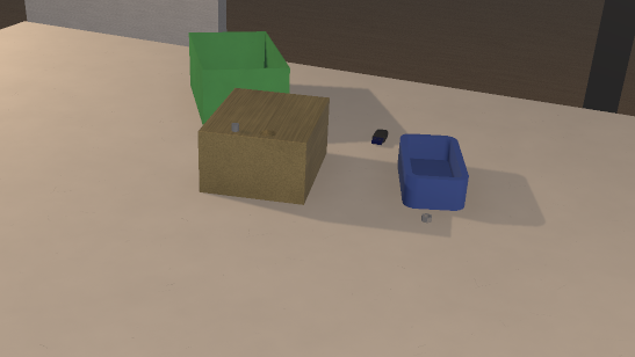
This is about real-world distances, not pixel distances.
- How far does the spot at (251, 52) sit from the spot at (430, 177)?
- 0.41 m
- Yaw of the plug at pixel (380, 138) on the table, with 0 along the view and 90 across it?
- 15 deg
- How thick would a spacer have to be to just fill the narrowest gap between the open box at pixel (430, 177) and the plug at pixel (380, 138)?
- 0.04 m
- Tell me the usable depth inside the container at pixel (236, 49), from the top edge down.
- 0.07 m
